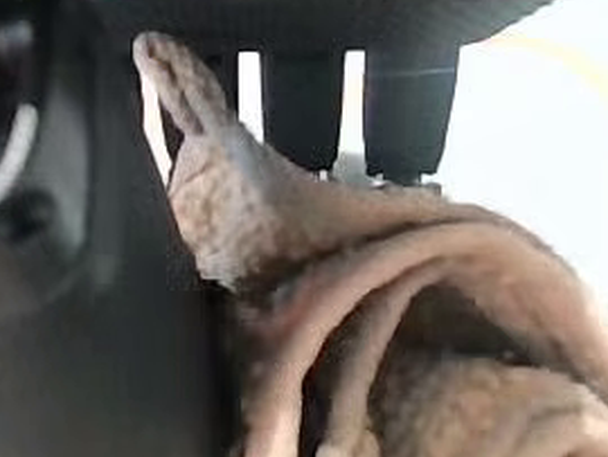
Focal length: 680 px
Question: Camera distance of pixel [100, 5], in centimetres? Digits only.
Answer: 5.9

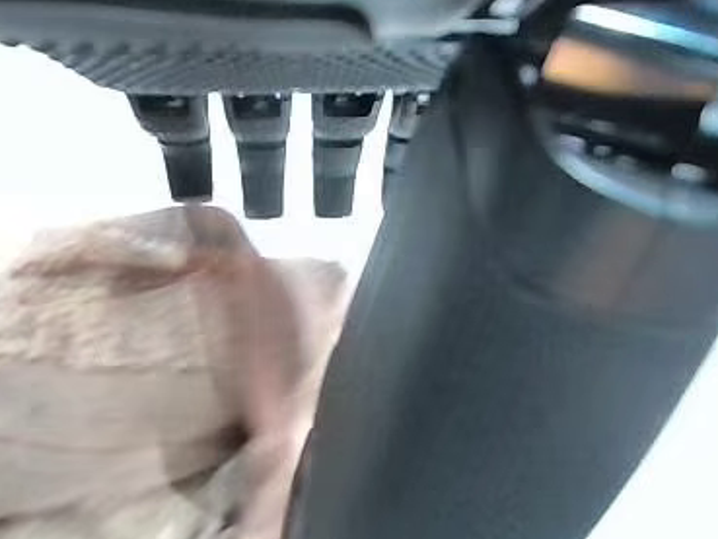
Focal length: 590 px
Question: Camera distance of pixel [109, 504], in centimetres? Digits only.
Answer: 14.0

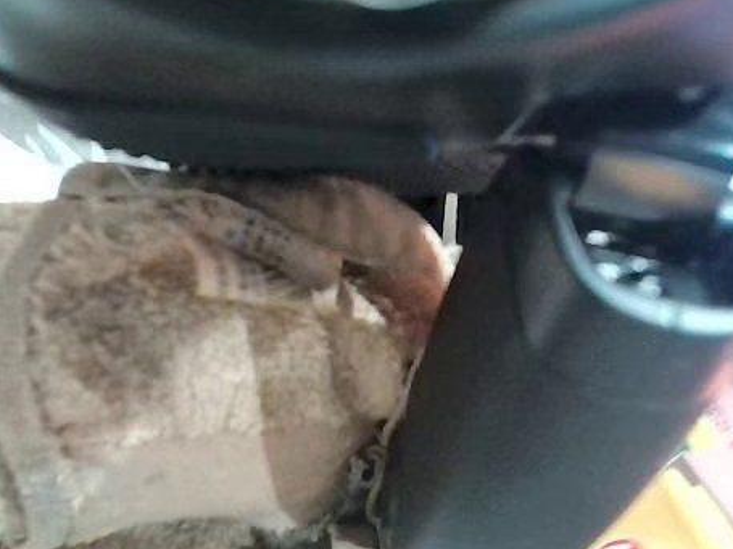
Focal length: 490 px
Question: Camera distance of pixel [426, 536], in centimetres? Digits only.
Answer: 7.4

